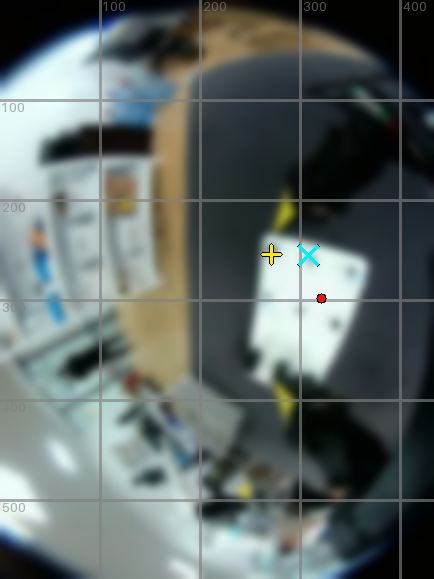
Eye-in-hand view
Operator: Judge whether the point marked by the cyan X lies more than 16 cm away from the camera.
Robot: yes
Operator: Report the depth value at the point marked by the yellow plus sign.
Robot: Close to 27.0 cm.
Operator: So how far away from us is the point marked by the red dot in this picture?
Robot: It's roughly 24.1 cm from the lens.
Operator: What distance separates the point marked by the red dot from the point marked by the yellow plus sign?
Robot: It comes to 9.8 cm.
